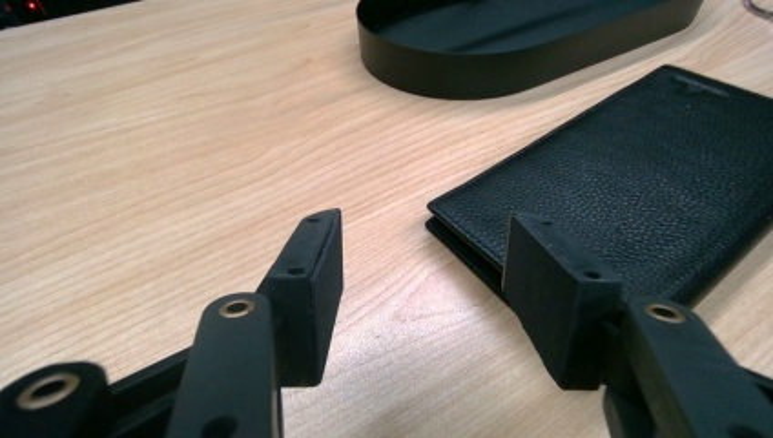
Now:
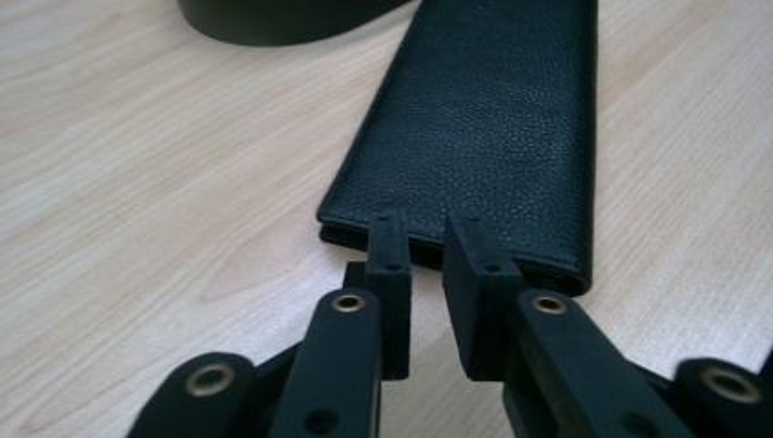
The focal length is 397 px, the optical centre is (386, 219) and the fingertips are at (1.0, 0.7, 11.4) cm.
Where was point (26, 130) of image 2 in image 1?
[240, 145]
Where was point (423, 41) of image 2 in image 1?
[607, 115]
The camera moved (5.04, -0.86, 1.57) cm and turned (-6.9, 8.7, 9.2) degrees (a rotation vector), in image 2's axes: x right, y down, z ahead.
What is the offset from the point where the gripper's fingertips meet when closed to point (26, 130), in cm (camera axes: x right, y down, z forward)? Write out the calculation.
Same point in image 1: (240, 145)
Lens distortion: small
Without the rotation = (240, 145) rotated by (6.9, -8.7, -9.2) degrees = (146, 119)
Parallax in x = 146 − 26 = 120 px
Pixels from centre = 146 − 386 = -240 px
Depth = (focal length × move right − pixels from centre × move ahead) / parallax = (397 × 5.04 − (-240) × 1.57) / 120 = (2000.88 − (-376.8)) / 120 = 2377.68 / 120 = 19.8 cm
Right of the camera ≈ -18.2 cm
Down from the camera ≈ -4.5 cm
Offset = (right, down, depth) − fingertips = (-18.2, -4.5, 19.8) − (1.0, 0.7, 11.4) = (-19.2, -5.2, 8.4) cm
Would closing now pinch that exact spot? no
